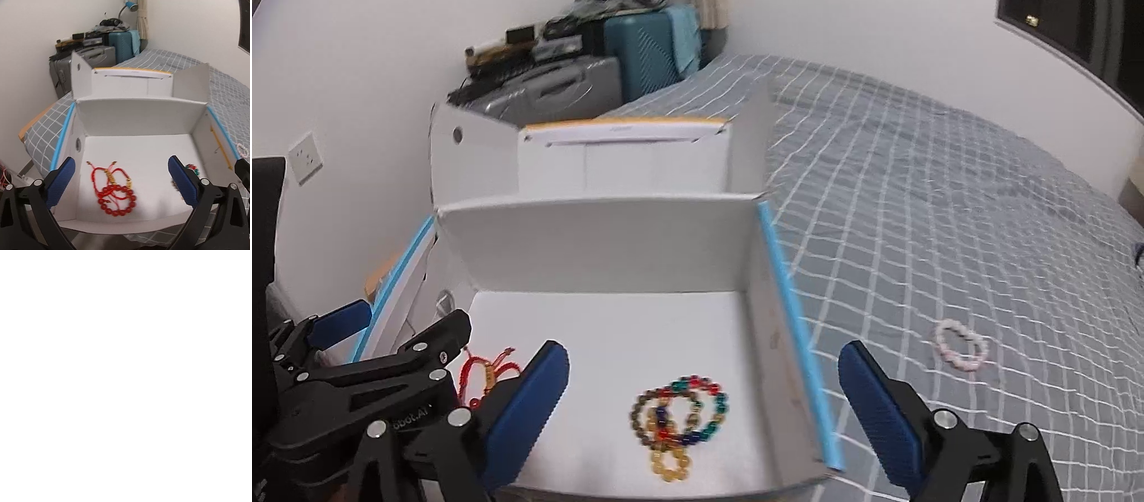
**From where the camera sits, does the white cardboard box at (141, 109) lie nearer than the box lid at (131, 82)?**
yes

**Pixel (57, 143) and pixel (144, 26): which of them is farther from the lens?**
pixel (144, 26)

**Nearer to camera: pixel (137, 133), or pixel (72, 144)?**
pixel (72, 144)

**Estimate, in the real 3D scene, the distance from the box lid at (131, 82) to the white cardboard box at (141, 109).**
229 millimetres

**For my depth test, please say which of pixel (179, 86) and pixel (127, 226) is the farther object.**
pixel (179, 86)

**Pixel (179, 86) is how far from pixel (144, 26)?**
888 millimetres

